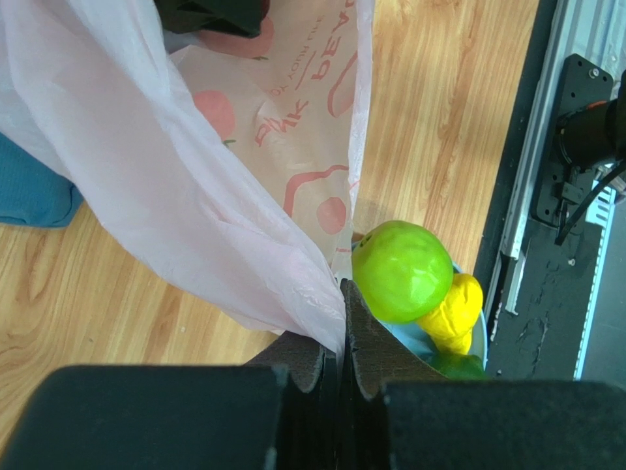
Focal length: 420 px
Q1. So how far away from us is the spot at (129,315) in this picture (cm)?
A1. 33.2 centimetres.

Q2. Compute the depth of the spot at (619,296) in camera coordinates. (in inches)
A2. 18.4 inches.

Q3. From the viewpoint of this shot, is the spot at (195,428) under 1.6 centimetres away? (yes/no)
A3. No.

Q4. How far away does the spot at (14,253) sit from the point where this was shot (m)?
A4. 0.315 metres.

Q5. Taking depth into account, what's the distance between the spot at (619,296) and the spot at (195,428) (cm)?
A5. 57.3 centimetres.

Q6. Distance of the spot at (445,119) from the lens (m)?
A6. 0.419 metres.

